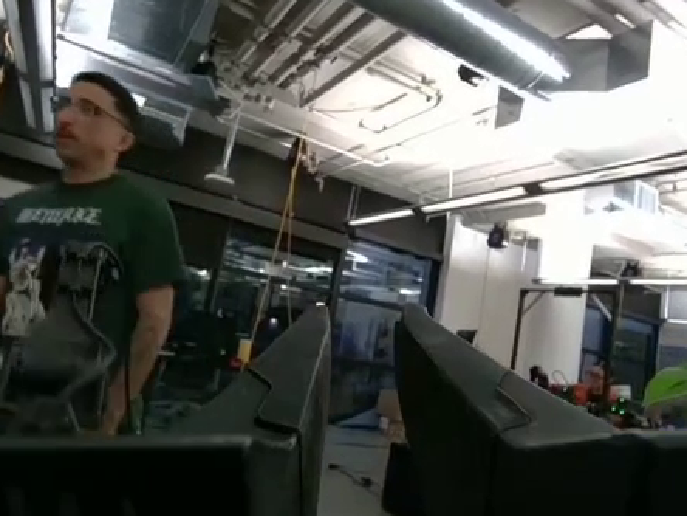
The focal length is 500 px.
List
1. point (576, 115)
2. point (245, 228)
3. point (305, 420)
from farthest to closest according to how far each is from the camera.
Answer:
point (245, 228), point (576, 115), point (305, 420)

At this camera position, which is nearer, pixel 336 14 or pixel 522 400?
pixel 522 400

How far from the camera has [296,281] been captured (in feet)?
16.991

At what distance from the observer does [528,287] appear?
17.484 feet

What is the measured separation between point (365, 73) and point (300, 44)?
0.512m

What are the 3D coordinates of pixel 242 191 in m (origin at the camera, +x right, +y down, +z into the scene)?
(-1.030, -0.677, 5.070)

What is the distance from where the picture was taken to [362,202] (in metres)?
5.480

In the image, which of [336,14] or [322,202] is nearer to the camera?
[336,14]

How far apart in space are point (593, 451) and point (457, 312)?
211.85 inches

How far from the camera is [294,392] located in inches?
2.71

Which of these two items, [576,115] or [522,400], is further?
[576,115]

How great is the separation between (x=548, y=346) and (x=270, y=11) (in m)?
4.070

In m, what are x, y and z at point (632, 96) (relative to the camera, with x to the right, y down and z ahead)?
(1.478, -0.826, 2.601)

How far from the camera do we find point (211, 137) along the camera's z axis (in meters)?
5.002

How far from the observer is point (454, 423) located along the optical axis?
73 millimetres

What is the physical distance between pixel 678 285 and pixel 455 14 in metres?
4.190

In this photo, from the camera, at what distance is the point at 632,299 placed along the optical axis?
5.179 metres

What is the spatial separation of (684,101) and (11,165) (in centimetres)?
487.2

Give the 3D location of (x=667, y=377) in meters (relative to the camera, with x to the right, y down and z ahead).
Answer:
(0.144, 0.053, 0.228)

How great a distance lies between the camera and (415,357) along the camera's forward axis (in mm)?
88

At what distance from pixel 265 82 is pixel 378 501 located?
321.4cm

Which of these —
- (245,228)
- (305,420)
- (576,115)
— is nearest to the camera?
(305,420)

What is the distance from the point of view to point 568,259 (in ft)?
16.894
